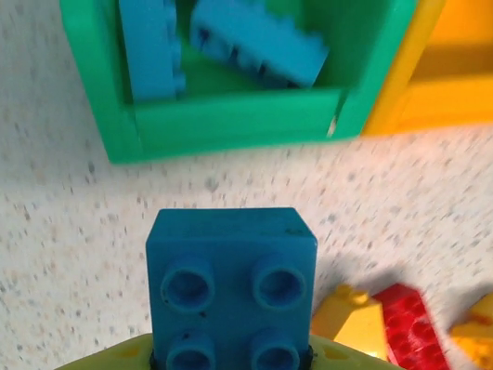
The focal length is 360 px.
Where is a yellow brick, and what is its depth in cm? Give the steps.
Pixel: (349, 318)
Edges: (320, 305), (384, 329)
Apparent size = √((384 - 320)² + (329 - 305)²) = 68 px
True size ≈ 3.6 cm
Depth = focal length · true size / apparent size = 360 · 3.6 / 68 = 19.1 cm
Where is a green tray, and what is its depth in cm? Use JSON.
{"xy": [225, 112], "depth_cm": 15.6}
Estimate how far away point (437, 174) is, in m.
0.218
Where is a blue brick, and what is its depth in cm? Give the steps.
Pixel: (231, 271)
Edges: (152, 327), (308, 327)
Apparent size = 308 - 152 = 156 px
True size ≈ 3.2 cm
Depth = focal length · true size / apparent size = 360 · 3.2 / 156 = 7.4 cm
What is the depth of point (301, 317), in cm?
7.5
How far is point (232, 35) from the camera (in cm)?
16.2
